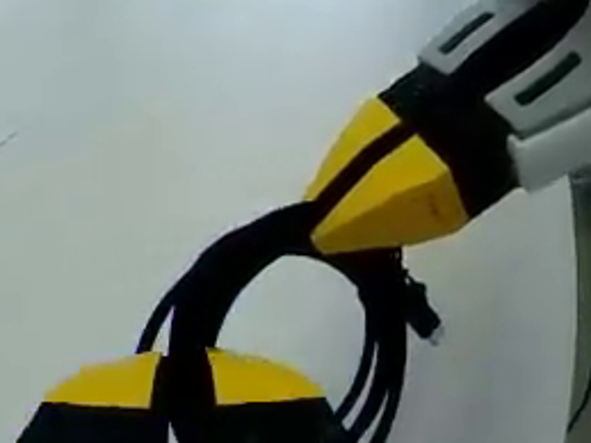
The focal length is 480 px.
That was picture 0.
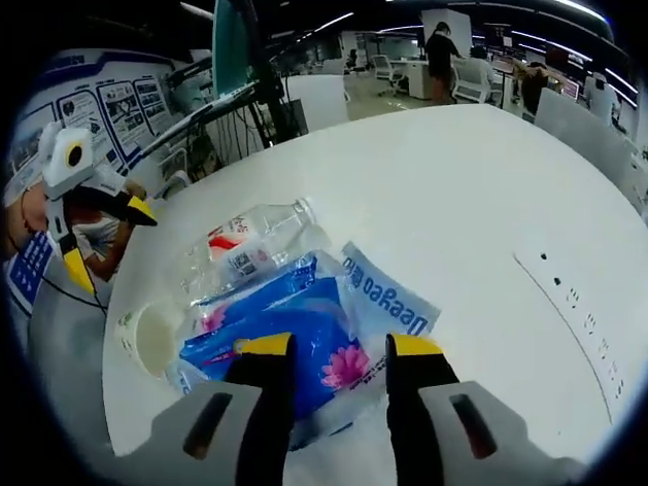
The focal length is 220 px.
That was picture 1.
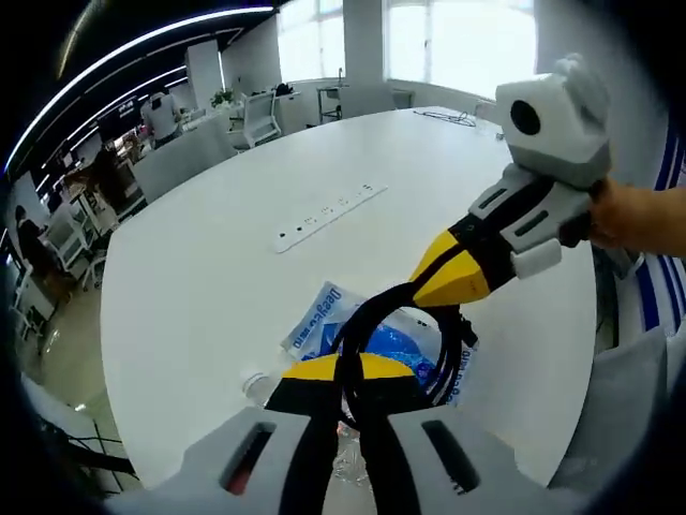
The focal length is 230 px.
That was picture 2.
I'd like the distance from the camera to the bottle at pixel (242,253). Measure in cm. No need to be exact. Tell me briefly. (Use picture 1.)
Maybe 18 centimeters.
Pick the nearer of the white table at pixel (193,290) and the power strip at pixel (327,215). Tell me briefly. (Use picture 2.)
The white table is closer.
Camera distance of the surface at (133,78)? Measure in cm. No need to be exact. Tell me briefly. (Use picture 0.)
The depth is 50 centimeters.
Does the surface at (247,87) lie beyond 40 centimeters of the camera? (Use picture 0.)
Yes
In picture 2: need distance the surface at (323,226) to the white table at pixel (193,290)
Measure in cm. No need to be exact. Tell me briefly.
Around 27 centimeters, point to point.
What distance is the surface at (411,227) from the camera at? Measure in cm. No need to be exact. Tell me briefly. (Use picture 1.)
The surface at (411,227) sits about 21 centimeters away.
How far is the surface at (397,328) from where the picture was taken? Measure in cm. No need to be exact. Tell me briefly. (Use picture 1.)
I'd say 14 centimeters.
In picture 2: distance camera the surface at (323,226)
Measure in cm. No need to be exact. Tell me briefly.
Around 41 centimeters.
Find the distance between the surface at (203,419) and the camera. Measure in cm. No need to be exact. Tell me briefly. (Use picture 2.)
Its depth is about 18 centimeters.
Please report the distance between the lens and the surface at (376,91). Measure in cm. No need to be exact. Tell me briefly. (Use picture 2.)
About 135 centimeters.
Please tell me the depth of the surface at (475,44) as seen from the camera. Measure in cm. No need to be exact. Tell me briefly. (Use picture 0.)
Close to 15 centimeters.
